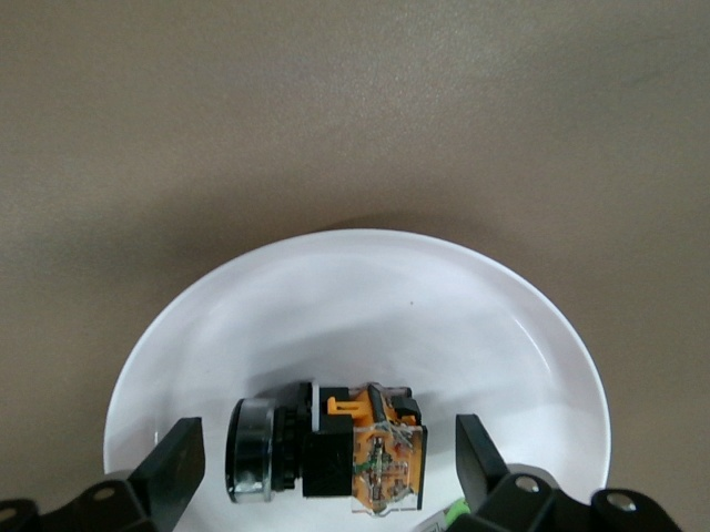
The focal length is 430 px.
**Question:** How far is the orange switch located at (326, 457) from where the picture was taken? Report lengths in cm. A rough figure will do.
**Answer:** Looks like 14 cm.

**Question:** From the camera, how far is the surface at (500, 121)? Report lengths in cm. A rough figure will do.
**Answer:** Roughly 15 cm from the viewpoint.

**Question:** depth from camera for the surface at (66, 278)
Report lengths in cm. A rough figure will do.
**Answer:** Depth: 16 cm.

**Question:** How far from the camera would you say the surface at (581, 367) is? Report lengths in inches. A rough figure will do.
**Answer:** Looks like 6 in.

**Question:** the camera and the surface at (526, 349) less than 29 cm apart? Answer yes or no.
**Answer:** Yes.

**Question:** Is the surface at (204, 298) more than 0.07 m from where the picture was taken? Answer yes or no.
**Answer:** Yes.

